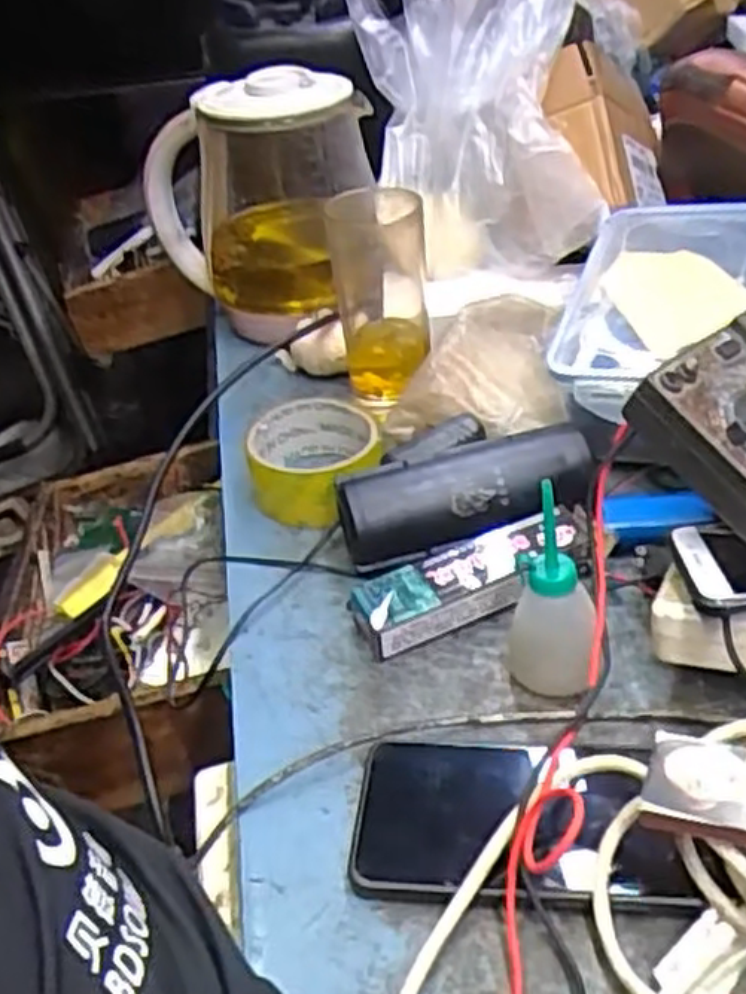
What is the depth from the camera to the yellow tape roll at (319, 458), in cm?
63.3
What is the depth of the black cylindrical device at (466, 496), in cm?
58.2
